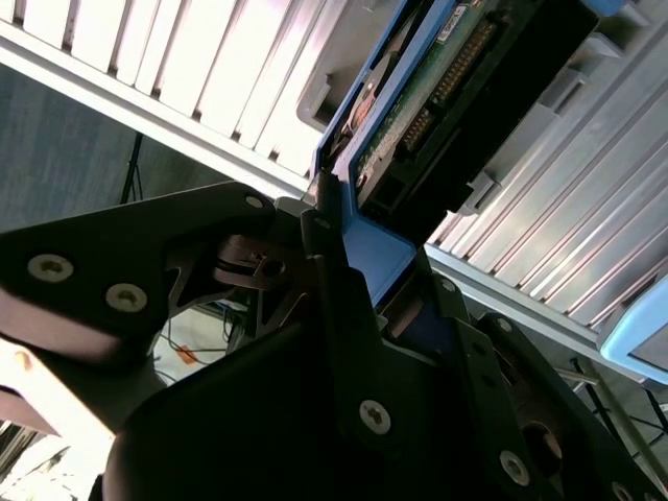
(1) What is the depth value of the surface at 16,102 (metres)?
Solution: about 1.19 m
(2) In this picture, how far from the camera is the surface at 349,329 (metres)?
Solution: about 0.08 m
(3) The surface at 316,81 closer than the surface at 479,300? (yes/no)
Solution: yes
(4) Does the camera see the surface at 606,404 from a shorter distance than the surface at 281,281? (yes/no)
Solution: no
(5) The surface at 618,45 — depth (metres)?
Solution: about 0.31 m
